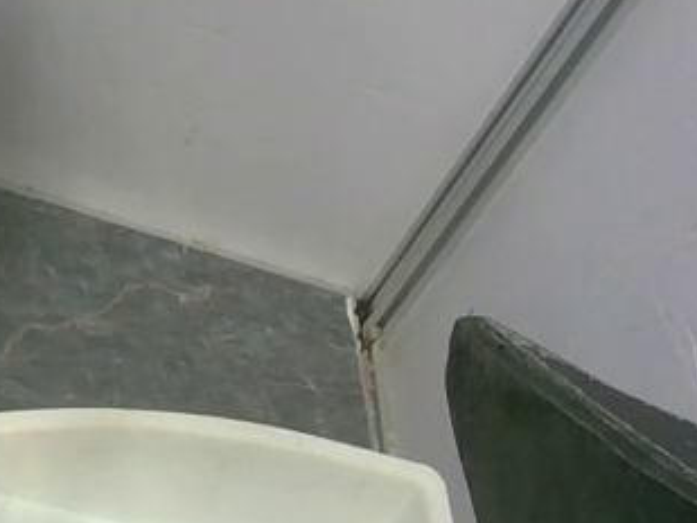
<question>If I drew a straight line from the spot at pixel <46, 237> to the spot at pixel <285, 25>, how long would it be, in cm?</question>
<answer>24.1</answer>
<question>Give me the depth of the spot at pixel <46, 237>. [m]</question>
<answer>0.723</answer>
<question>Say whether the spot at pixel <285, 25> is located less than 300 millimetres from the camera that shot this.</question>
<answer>No.</answer>
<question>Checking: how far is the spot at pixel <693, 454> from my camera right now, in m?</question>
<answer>0.098</answer>
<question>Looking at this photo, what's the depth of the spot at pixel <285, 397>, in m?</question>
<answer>0.725</answer>
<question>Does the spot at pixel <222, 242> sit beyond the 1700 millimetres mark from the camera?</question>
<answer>No.</answer>
